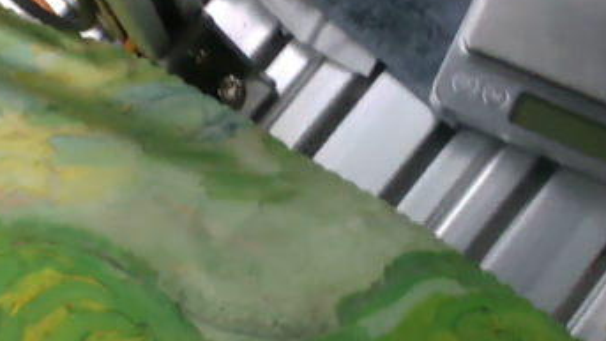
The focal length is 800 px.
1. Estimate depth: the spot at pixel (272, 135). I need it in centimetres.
30.5 centimetres.
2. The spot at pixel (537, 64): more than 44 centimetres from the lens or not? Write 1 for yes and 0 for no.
0
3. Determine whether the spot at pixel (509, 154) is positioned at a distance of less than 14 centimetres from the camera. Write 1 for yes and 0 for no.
0
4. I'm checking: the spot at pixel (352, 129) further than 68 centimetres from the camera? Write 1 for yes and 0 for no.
0
